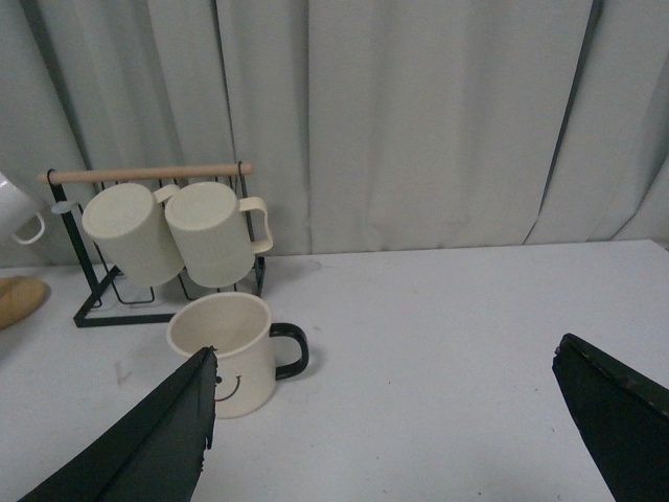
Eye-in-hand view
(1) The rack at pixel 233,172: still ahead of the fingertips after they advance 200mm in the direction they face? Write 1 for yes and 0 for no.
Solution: 1
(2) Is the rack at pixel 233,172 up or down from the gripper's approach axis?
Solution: Shift down.
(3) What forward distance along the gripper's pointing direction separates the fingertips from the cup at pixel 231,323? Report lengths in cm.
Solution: Around 26.0cm to go.
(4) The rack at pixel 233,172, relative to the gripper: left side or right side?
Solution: Easy: left.
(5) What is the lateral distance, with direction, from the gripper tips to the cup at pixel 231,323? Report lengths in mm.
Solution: From here, 115mm left.
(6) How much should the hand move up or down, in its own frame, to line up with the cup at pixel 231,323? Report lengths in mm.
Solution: Move 205mm down.
